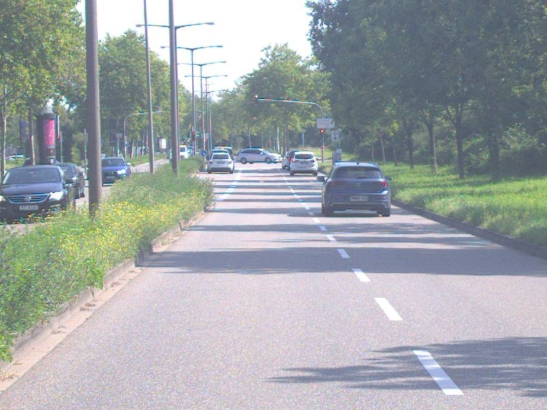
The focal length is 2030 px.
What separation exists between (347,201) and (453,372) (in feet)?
125

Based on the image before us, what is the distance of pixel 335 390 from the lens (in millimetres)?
13529

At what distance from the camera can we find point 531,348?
16.6 metres

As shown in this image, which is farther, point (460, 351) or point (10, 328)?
point (460, 351)

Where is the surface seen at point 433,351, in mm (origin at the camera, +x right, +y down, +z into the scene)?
(1286, 1173, 16339)

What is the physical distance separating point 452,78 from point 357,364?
190ft

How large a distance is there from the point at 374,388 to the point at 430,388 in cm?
37

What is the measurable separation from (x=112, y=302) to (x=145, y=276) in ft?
15.5

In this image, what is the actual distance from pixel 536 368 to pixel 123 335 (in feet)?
13.7

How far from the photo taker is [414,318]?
19.5m

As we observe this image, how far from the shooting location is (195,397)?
13203mm

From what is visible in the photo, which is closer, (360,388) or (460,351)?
(360,388)

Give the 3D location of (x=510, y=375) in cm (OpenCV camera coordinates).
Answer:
(171, 122, 1456)

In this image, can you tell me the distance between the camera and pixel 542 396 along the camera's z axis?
13261 mm

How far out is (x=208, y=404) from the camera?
12854 millimetres

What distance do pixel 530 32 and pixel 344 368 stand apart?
30.4 metres

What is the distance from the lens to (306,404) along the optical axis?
12925mm

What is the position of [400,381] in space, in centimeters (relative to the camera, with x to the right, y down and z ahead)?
(88, 122, 1413)

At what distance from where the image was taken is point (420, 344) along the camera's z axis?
16.8 meters

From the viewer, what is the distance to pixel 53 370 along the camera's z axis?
14.8 meters
